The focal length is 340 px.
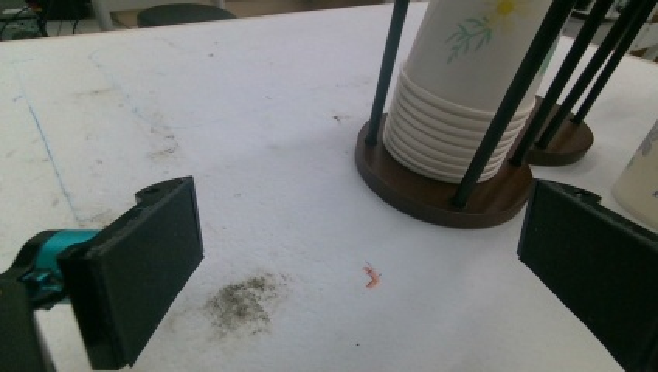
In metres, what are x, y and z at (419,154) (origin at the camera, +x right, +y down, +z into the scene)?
(0.049, -0.017, 0.182)

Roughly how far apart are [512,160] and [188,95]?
0.757 ft

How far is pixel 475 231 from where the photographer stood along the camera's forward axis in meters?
0.176

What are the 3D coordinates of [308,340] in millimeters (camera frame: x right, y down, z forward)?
(-8, 57, 124)

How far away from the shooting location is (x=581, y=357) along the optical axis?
0.130 m

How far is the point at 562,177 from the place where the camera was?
0.224 meters

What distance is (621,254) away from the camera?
0.217 ft

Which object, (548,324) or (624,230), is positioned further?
(548,324)

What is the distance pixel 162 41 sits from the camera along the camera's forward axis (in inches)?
13.02

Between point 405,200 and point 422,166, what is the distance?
0.076ft

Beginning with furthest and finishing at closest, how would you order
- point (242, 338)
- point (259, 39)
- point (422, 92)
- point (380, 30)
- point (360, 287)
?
1. point (380, 30)
2. point (259, 39)
3. point (422, 92)
4. point (360, 287)
5. point (242, 338)

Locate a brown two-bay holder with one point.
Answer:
(433, 192)

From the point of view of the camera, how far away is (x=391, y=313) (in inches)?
5.34

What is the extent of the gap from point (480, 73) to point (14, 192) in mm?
226

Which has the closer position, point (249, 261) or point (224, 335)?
point (224, 335)

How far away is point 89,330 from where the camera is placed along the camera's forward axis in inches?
2.23

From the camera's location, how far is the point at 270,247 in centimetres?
15.4

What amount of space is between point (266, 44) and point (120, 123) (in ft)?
0.622

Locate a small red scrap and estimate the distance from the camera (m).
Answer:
(373, 275), 0.149 m
